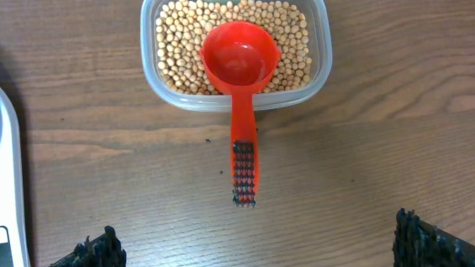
gripper line-up move for the red plastic scoop (centimeters; positive means right and down) = [-1, -5]
the red plastic scoop camera range (centimeters) = 24
the bowl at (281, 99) L/R of the gripper = right
